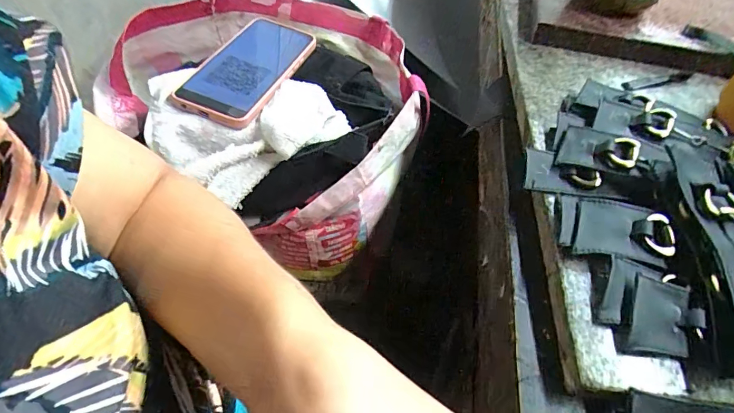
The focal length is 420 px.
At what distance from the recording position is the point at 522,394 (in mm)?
222

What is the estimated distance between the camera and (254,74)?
1.410ft

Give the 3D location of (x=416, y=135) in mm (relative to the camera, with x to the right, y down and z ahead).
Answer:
(55, -79, 464)

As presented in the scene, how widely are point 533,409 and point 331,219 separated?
243 millimetres

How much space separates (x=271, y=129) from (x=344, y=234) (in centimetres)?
12.7

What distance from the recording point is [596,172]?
28.1cm

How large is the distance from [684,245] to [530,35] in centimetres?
23.7

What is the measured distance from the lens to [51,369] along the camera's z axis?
0.166m

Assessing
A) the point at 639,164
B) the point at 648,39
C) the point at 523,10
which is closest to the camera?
the point at 639,164

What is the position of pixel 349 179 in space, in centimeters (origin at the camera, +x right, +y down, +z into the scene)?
(-1.6, -2.5, 38.3)

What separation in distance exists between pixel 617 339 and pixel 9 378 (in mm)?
269

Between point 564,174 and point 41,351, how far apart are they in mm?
299

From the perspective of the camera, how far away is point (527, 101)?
34.3 centimetres

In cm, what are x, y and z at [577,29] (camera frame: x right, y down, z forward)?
(19.2, -16.2, 38.5)

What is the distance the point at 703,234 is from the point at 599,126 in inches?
3.97

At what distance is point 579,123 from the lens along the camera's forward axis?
310 mm

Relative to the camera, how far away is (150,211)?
0.264 meters

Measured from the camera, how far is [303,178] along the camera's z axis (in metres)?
0.383

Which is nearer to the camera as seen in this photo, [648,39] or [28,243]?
[28,243]

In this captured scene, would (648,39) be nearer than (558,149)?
No

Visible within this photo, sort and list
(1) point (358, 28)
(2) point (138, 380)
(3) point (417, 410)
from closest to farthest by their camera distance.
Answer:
(3) point (417, 410), (2) point (138, 380), (1) point (358, 28)

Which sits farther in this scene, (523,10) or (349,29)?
(349,29)

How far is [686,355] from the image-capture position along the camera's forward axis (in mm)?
214
